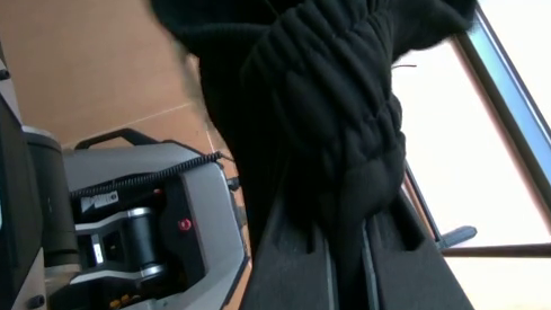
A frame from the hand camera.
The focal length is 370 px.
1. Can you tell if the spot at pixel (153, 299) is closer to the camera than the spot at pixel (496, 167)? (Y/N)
Y
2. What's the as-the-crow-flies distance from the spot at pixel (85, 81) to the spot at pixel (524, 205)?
151.6 cm
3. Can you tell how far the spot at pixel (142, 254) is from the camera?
91.6 cm
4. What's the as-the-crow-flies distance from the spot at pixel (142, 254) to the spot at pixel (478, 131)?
110.0 cm
